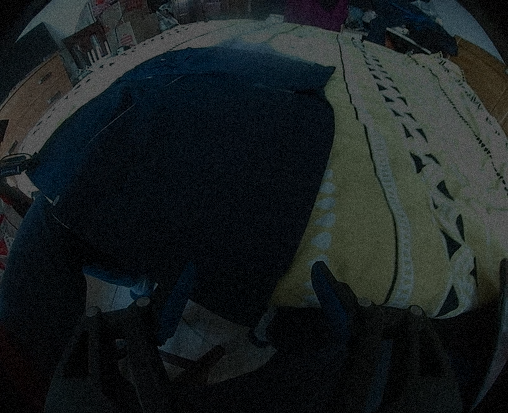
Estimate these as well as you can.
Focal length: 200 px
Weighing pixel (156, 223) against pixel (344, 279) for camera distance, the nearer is pixel (344, 279).
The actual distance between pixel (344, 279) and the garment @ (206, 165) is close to 159 mm.
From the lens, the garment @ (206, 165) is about 183 mm away.
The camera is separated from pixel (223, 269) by 141 mm.
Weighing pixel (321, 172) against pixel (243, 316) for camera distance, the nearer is pixel (243, 316).
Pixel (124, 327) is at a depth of 53 mm.
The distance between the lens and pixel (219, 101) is 246 mm.
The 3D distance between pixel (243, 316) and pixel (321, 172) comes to 147 mm.
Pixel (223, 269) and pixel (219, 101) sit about 227 mm from each other.
